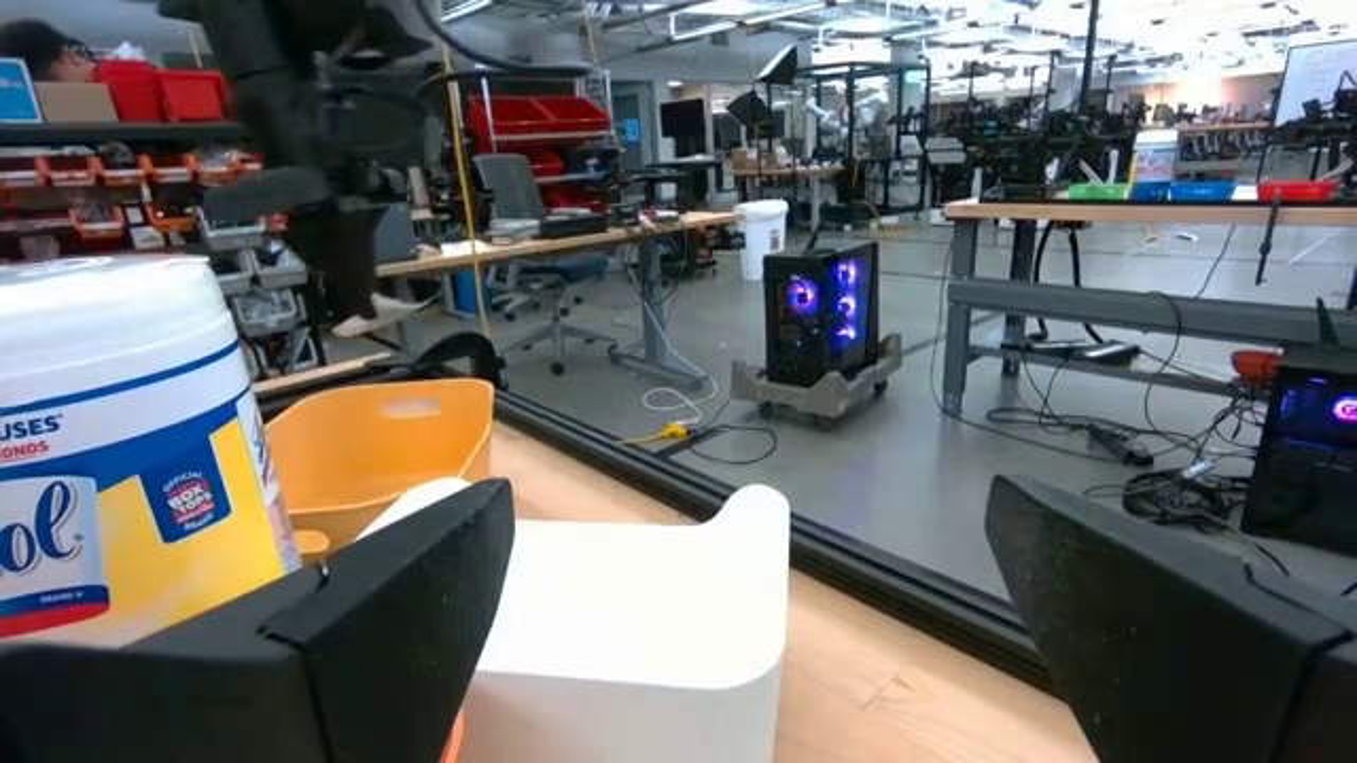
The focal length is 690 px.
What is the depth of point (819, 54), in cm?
482.8
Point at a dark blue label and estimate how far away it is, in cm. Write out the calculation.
Pixel: (185, 488)
Edges: (174, 457), (198, 530)
Size in pixels = √((198 − 174)² + (530 − 457)²) = 77 px
Actual size ≈ 1.9 cm
Distance from the camera = focal length × actual size ÷ size in pixels = 690 × 1.9 ÷ 77 = 17.0 cm
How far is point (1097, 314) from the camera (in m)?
2.005
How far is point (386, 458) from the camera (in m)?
0.542
